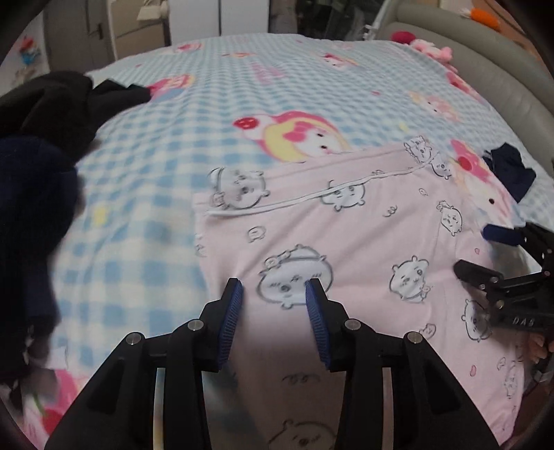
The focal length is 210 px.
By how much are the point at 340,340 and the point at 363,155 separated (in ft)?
0.623

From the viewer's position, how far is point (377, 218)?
156 millimetres

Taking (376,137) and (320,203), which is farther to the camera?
(376,137)

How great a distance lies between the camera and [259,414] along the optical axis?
82mm

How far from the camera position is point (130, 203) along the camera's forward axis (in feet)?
0.478

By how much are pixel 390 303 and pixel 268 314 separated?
0.265ft

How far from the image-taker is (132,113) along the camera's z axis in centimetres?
23.6

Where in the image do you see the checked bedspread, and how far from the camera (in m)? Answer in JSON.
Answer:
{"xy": [208, 104], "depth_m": 0.248}

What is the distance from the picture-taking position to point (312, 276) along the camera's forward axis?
0.129 meters

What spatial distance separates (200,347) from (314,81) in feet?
1.462

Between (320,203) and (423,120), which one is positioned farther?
(423,120)

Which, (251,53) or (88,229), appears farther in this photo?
(251,53)

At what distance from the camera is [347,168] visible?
18.4 cm

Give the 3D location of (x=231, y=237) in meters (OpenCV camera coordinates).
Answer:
(-0.026, 0.005, 0.138)

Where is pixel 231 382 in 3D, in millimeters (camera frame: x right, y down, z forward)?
(-21, 80, 91)

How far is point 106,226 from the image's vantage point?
0.448 feet

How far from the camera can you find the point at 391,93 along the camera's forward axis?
0.381m

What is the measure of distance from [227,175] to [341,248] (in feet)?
0.347
